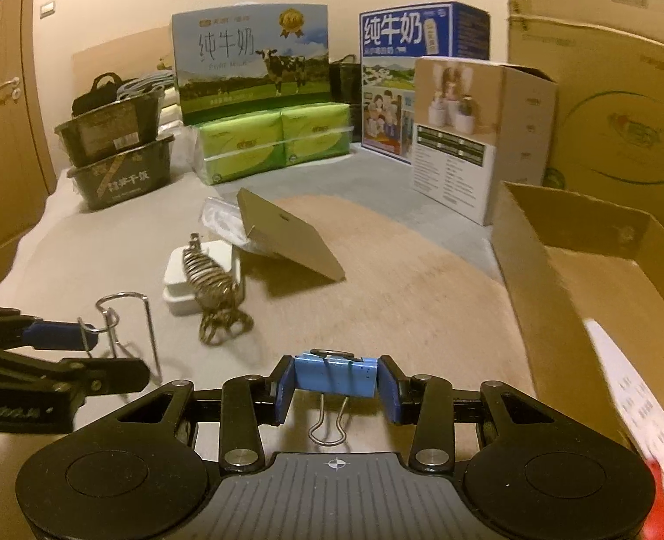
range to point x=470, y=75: 0.271 metres
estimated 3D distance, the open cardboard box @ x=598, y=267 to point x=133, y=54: 1.728 metres
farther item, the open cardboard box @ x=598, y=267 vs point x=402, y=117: point x=402, y=117
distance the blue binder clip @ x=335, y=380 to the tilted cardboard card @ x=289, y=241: 0.148 metres
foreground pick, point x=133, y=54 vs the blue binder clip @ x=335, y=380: the blue binder clip @ x=335, y=380
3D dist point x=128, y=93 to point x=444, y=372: 1.228 metres
